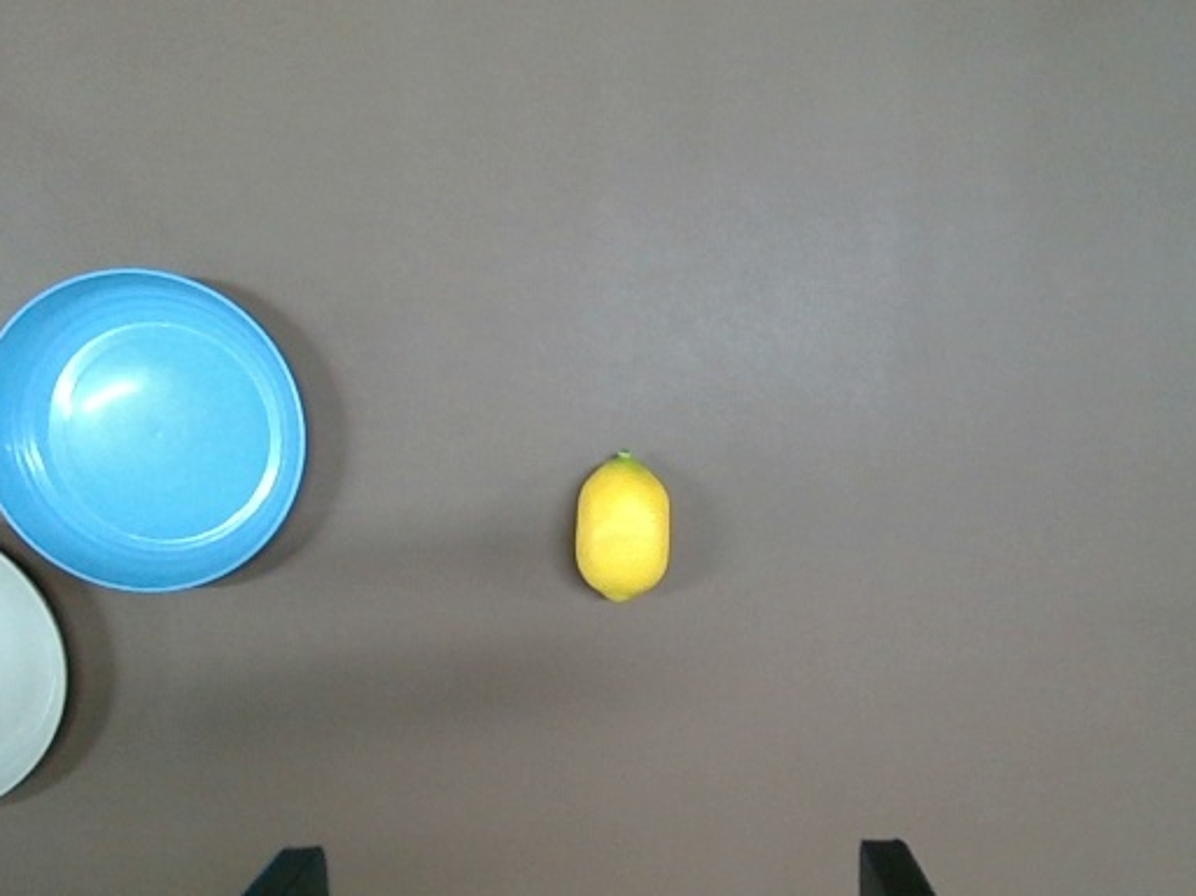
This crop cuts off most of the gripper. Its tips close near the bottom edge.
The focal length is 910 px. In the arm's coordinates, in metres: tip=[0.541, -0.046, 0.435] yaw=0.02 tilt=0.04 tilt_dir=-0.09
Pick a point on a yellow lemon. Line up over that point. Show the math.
Yellow lemon: at (621, 530)
Going straight down, the gripper lands at: (606, 550)
Offset right in the image: about 0.008 m
Offset up in the image: about 0.012 m
Image right, in the arm's axes = (cos(yaw), sin(yaw)) = (cos(0.02), sin(0.02)) = (1.000, 0.020)
Image up, in the arm's axes = (-sin(yaw), cos(yaw)) = (-0.020, 1.000)
Move = offset right * image right + offset up * image up = 0.008 * (1.000, 0.020) + 0.012 * (-0.020, 1.000) = (0.008, 0.012) m
Goal = tip + move = (0.541, -0.046) + (0.008, 0.012) = (0.549, -0.034) m
Distance to move = sqrt(0.008^2 + 0.012^2) = 0.014 m
Already lined up (within 0.02 m)? 0.014 < 0.02, so yes
